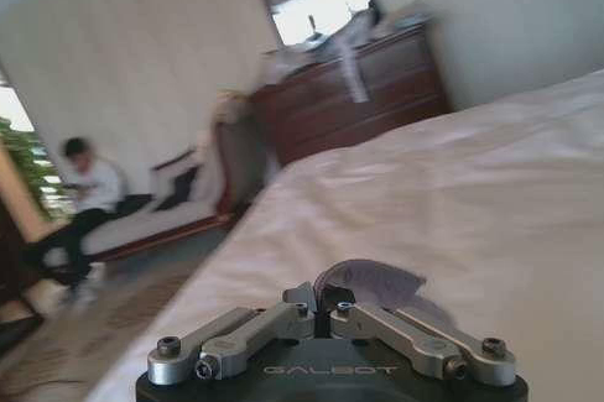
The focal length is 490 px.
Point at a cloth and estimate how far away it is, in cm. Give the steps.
Location: (104, 184)
Edges: (98, 158), (98, 208)
Span in pixels = 208 - 158 = 50 px
Real span ~ 42.6 cm
Depth = focal length * real span / span in pixels = 490 * 42.6 / 50 = 417.5 cm
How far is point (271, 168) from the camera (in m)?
3.751
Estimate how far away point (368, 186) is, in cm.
109.9
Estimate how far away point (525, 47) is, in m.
3.076
